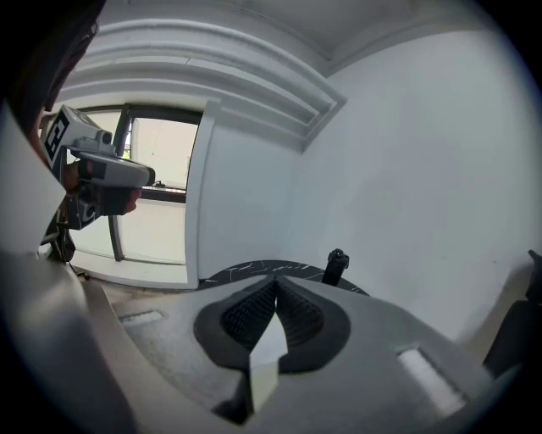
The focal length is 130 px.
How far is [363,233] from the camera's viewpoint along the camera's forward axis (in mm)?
728

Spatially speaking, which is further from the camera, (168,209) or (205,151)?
(168,209)

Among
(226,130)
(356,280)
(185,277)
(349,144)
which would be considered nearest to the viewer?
(356,280)

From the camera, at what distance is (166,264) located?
1216mm

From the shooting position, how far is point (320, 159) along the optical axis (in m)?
1.121

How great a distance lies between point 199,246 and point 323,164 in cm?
139.0

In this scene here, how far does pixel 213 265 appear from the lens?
120.8 cm

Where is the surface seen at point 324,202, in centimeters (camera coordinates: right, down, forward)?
(44.6, -9.8, 104.6)

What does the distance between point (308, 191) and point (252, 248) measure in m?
0.834

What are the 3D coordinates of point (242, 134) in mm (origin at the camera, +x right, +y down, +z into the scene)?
(-277, -736, 1065)

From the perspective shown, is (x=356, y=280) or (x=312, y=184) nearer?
(x=356, y=280)

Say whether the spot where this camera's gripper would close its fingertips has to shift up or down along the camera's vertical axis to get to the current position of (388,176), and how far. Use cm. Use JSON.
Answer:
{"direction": "up", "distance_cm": 27.7}

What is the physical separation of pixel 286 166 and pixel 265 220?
621 millimetres

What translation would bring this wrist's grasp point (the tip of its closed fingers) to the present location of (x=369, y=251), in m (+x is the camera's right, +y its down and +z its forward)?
(0.616, 0.183, 0.567)

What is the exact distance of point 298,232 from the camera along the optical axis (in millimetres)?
1306

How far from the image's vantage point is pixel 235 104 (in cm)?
96.4

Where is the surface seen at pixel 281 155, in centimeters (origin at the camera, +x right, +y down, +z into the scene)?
(9.5, -60.5, 126.6)

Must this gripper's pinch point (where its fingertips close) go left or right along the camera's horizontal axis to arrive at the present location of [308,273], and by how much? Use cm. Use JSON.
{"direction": "right", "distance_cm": 20.8}

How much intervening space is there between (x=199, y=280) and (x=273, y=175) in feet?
4.451

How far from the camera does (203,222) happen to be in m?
1.093

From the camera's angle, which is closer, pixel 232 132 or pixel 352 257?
pixel 352 257

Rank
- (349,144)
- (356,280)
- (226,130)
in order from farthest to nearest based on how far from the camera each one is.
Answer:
(226,130) → (349,144) → (356,280)

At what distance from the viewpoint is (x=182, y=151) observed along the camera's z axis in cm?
121.9

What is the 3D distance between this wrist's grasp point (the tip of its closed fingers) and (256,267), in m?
0.588

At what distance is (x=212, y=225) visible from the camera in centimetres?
112.9

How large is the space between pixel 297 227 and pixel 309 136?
1022 mm

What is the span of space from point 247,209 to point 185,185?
85.0cm
